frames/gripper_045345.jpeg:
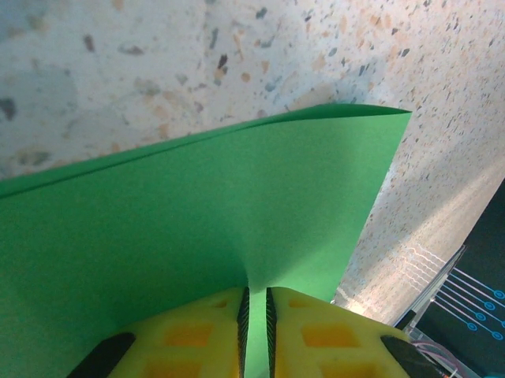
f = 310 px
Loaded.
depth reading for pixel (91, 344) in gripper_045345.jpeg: 6.2 cm.
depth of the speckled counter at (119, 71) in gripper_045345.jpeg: 4.1 cm.
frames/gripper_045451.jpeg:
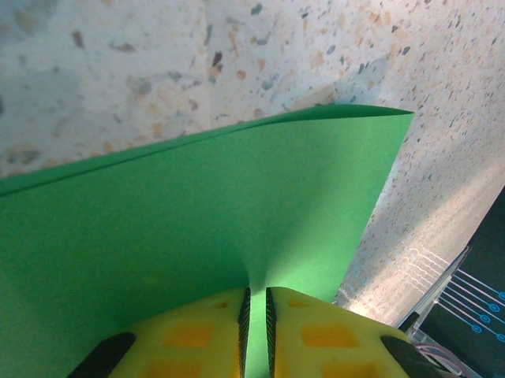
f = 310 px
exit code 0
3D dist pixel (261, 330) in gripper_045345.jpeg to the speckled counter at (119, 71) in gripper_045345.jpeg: 10.1 cm.
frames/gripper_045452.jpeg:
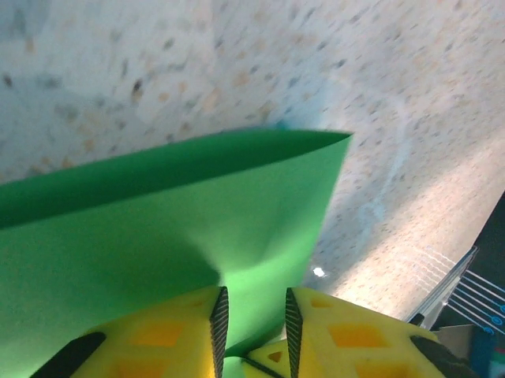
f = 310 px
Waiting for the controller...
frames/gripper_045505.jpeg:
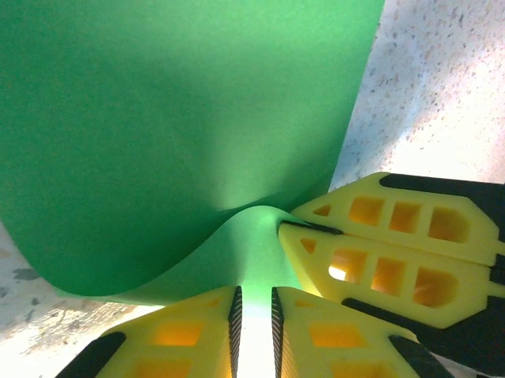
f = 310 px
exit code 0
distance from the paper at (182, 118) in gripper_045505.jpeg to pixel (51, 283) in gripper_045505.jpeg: 4.8 cm.
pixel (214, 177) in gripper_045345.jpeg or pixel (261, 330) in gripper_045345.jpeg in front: Pixel (214, 177) in gripper_045345.jpeg.
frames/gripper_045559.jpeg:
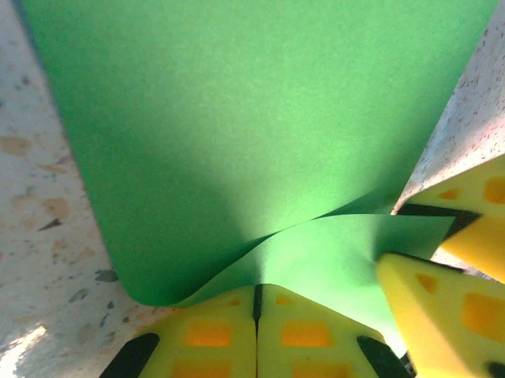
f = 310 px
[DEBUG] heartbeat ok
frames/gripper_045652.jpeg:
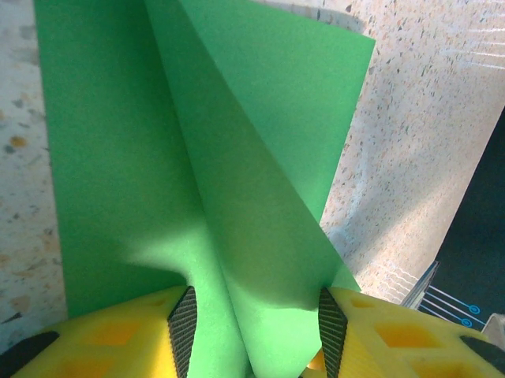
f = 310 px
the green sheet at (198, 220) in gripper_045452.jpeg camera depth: 8.3 cm.
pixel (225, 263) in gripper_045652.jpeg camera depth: 9.7 cm.
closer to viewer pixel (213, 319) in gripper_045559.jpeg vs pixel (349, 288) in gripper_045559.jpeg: Pixel (213, 319) in gripper_045559.jpeg.
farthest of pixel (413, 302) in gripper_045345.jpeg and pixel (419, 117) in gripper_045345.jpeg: Pixel (413, 302) in gripper_045345.jpeg.
